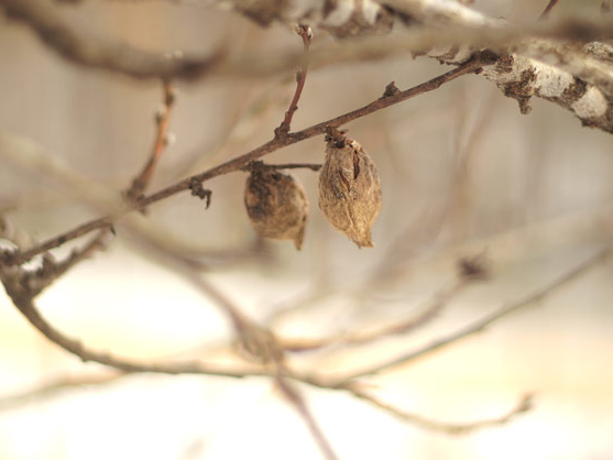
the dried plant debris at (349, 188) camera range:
8.1in.
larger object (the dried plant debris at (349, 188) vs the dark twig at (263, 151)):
The dark twig.
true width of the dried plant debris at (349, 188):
0.5in.
